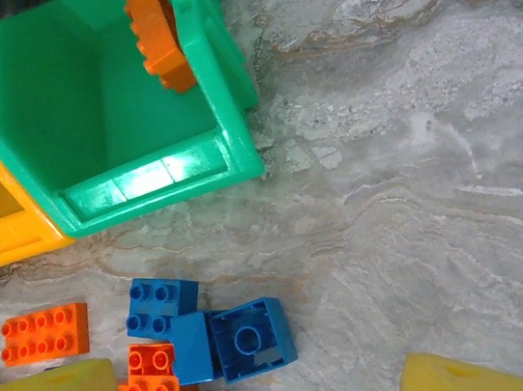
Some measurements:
Going straight to the orange square lego located at (52, 333) from the blue square lego located at (251, 337), does the wrist move toward the image's right or left side? Answer in JSON. Answer: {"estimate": "left"}
If the blue square lego located at (251, 337) and the orange square lego located at (52, 333) swapped places, which one would move leftward in the picture, the orange square lego located at (52, 333) or the blue square lego located at (251, 337)? Answer in JSON. Answer: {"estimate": "the blue square lego"}
